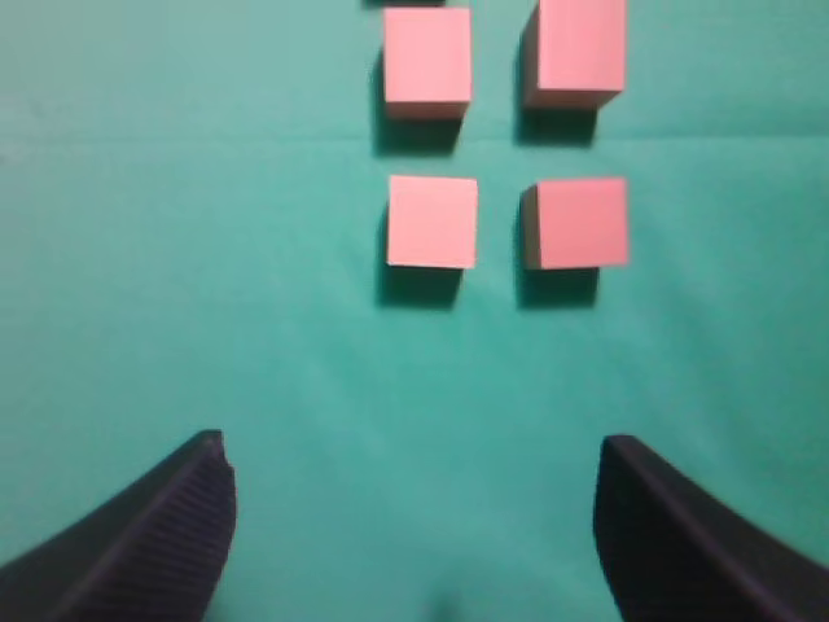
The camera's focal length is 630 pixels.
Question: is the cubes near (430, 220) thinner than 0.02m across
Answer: no

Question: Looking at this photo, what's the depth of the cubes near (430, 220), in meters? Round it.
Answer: Somewhere near 0.22m.

